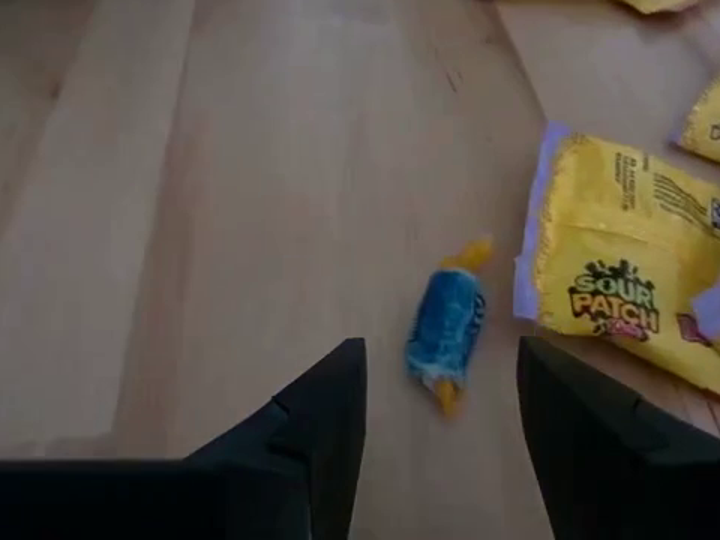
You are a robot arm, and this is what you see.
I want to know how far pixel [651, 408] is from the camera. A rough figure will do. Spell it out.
Seven centimetres
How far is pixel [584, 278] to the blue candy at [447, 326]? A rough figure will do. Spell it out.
Four centimetres
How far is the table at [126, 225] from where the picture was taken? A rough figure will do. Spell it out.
Sixteen centimetres
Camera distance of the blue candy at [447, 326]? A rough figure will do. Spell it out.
Twelve centimetres
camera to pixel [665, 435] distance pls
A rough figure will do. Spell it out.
Six centimetres
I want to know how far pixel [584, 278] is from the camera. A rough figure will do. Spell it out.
Twelve centimetres
